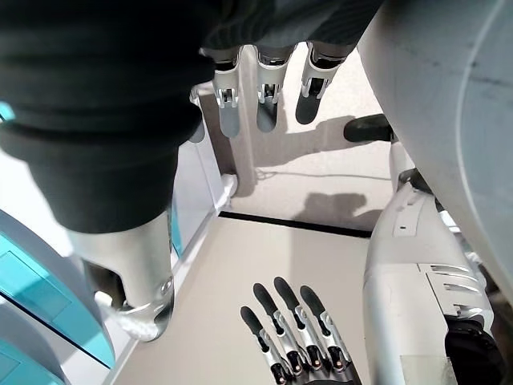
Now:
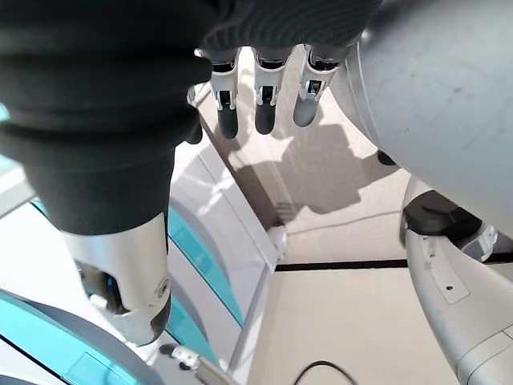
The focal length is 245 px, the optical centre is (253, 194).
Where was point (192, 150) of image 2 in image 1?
hidden
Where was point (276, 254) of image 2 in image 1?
[223, 200]
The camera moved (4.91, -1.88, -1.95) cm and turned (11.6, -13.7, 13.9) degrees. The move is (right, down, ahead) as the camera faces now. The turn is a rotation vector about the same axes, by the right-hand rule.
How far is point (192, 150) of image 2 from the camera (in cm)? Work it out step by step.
Same point in image 1: hidden, so can't triangulate
Depth by eye ≈ 61.4 cm
